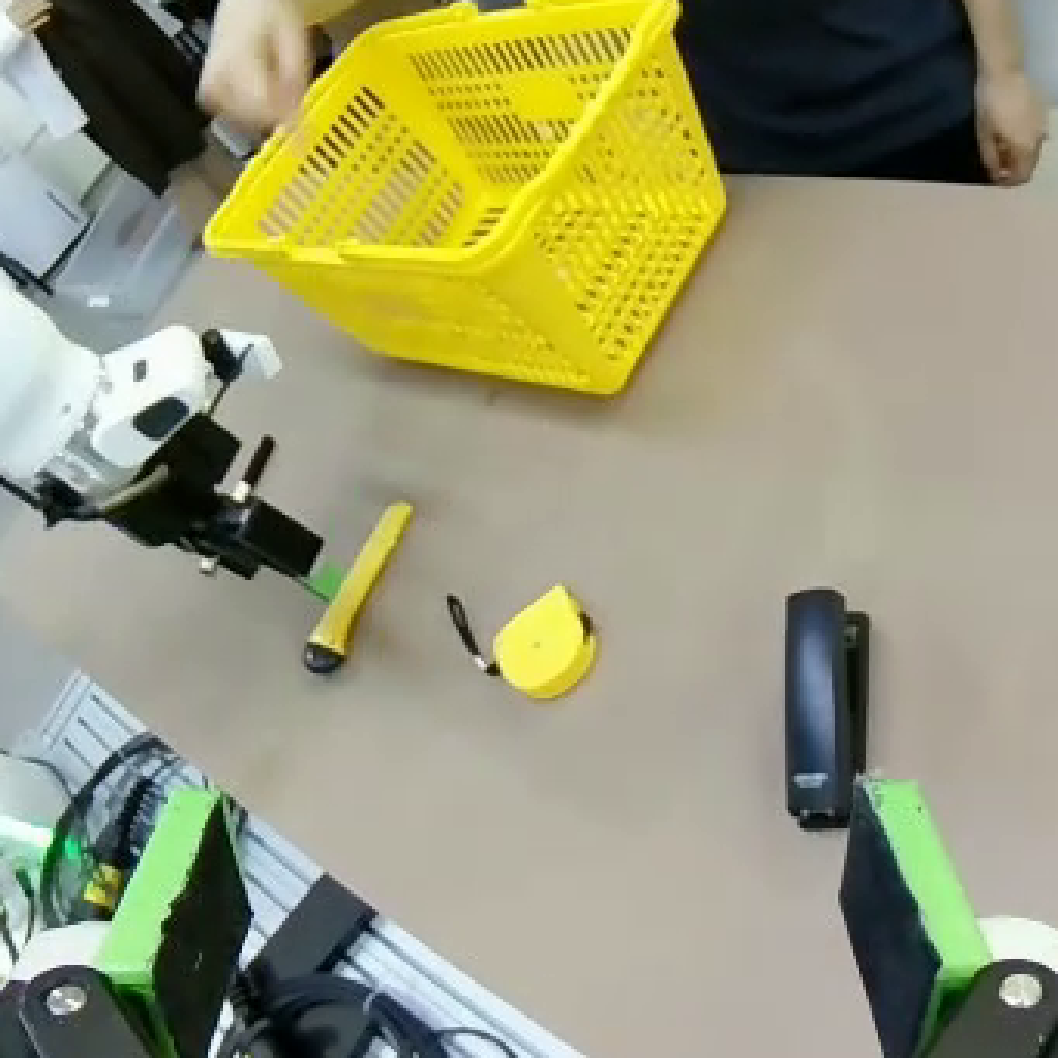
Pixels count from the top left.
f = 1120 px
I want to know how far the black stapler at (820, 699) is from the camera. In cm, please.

52.6 cm

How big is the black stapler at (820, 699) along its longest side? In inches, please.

4.7 in

